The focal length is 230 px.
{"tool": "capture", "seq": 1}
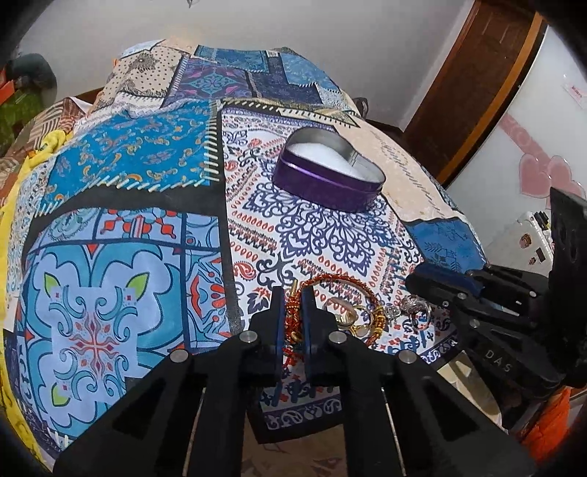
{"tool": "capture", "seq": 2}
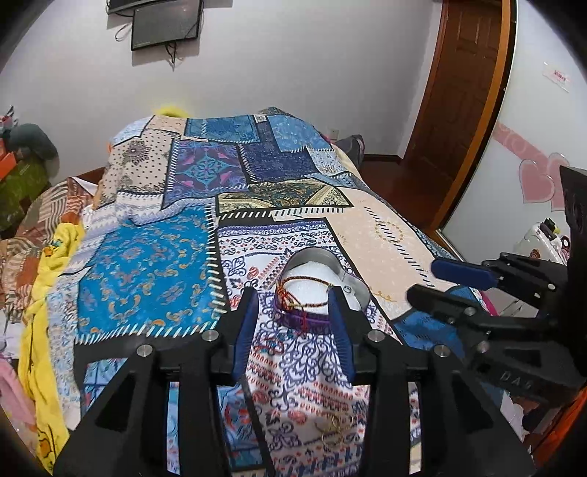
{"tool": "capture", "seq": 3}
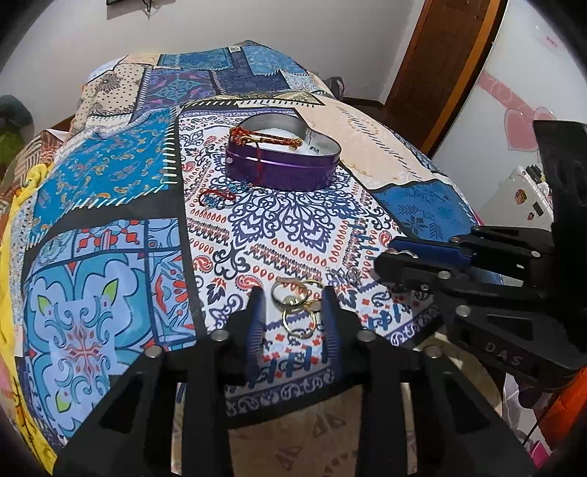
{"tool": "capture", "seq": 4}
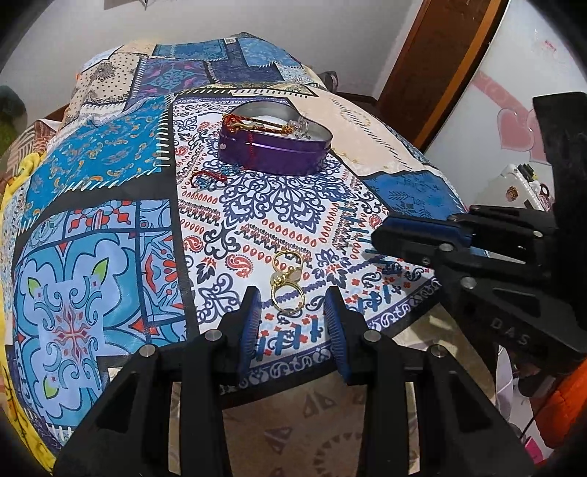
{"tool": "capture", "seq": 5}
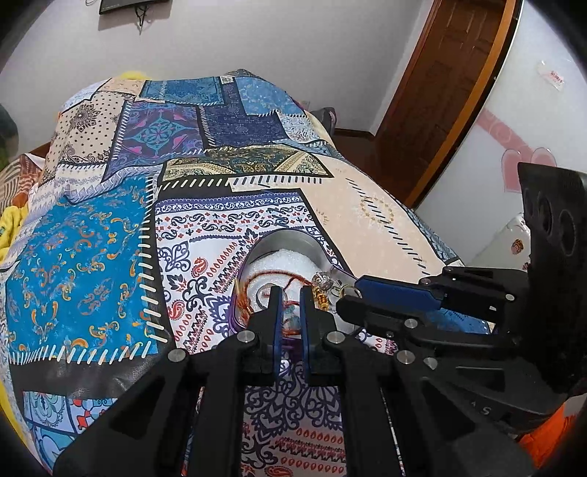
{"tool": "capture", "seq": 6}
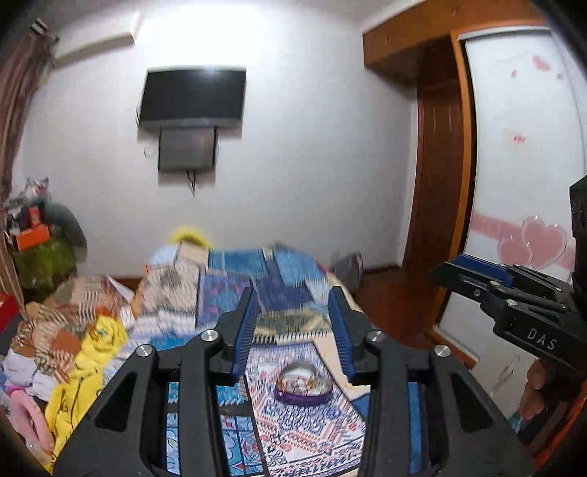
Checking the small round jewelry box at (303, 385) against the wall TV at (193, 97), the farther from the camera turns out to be the wall TV.
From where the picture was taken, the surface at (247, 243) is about 1689 mm away.
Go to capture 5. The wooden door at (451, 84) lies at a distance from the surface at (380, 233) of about 1795 mm.
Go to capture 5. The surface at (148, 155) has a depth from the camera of 331 mm.
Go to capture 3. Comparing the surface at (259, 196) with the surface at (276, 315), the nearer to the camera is the surface at (276, 315).
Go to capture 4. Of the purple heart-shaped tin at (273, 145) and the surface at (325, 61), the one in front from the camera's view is the purple heart-shaped tin at (273, 145).
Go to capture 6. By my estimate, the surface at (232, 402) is 301 mm from the camera.
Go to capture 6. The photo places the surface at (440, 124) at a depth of 1602 mm.
